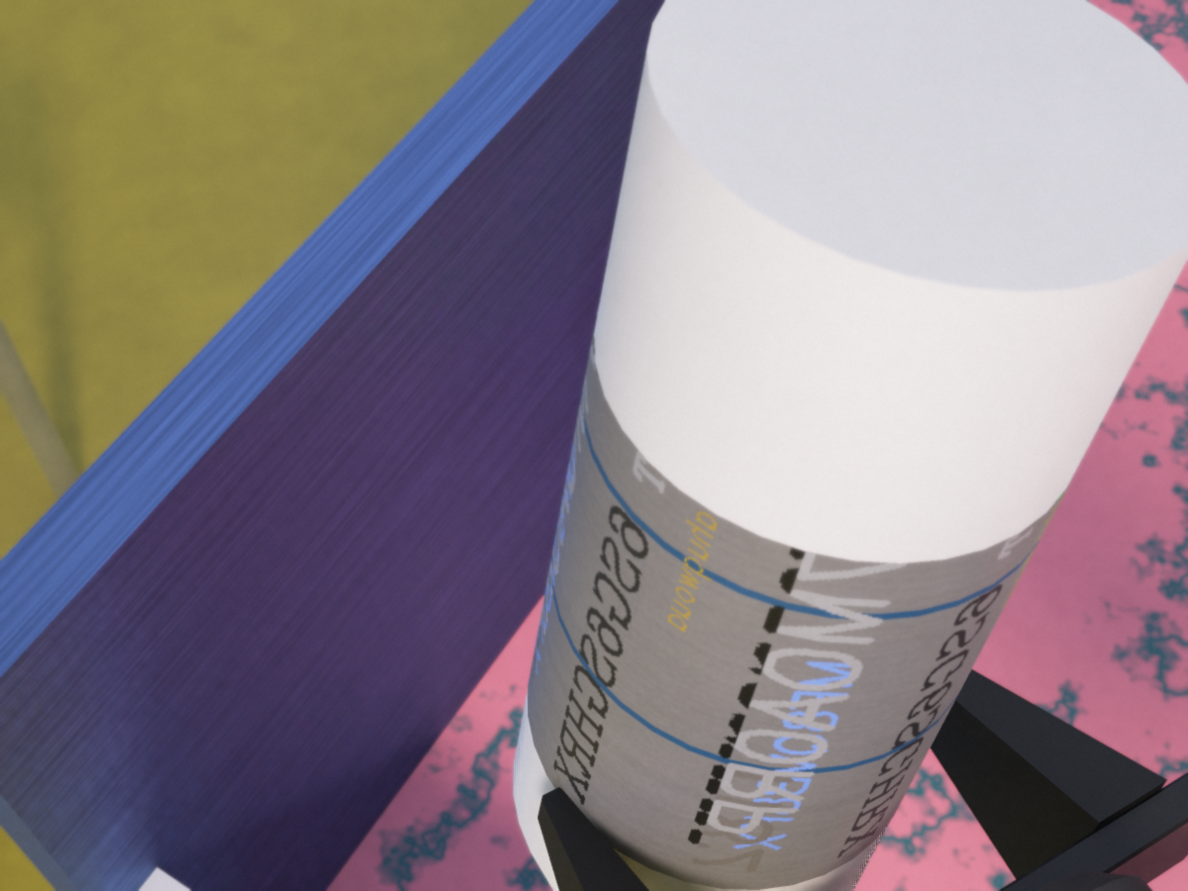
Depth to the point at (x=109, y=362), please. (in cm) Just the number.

169.2

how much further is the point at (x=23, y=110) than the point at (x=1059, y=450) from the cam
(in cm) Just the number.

171.8

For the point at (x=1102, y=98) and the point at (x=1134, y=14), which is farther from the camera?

point at (x=1134, y=14)

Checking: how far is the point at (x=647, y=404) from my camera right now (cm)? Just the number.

18.0

